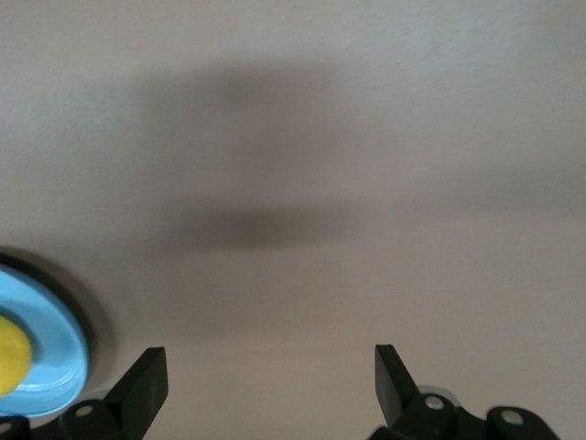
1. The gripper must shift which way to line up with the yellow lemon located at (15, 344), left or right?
Left
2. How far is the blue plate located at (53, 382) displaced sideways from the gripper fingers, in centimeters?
Left by 25.1 cm
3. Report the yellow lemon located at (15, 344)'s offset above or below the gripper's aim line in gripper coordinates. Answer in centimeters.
Down by 7.8 cm
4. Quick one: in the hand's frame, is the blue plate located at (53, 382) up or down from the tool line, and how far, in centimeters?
Down by 14.1 cm
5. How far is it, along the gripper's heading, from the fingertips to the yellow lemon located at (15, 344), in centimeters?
16.9 cm
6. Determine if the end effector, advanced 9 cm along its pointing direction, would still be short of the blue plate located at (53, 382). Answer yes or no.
Yes
